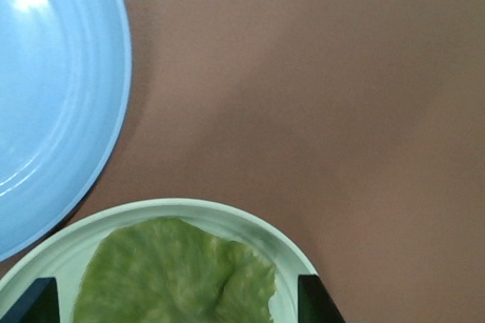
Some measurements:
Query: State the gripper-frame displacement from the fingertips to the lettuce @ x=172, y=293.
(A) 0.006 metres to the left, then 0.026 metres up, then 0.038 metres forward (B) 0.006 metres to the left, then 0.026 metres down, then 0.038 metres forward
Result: B
